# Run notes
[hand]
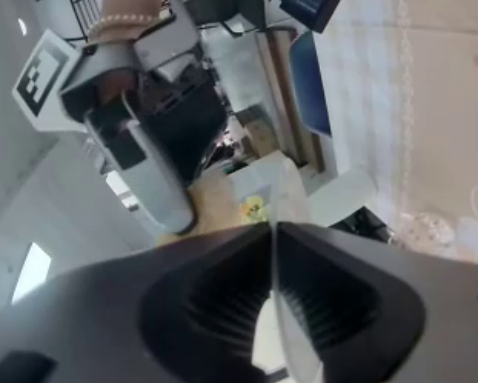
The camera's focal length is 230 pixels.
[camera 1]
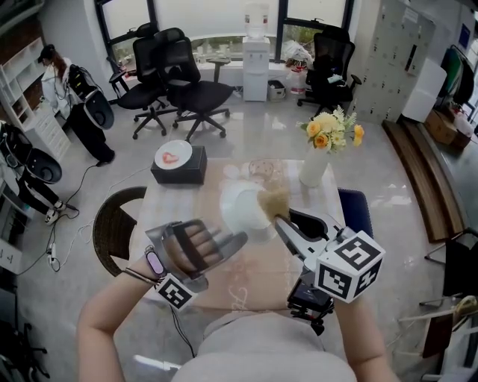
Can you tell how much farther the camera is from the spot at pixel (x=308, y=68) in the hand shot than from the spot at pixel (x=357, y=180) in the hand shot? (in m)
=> 0.106 m
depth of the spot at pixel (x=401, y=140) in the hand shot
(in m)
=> 0.365 m
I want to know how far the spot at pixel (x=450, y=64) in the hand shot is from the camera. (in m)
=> 0.192 m
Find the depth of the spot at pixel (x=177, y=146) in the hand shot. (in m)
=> 0.204 m
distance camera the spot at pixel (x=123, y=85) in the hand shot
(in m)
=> 0.154 m
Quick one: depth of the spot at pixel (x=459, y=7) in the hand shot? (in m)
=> 0.133 m
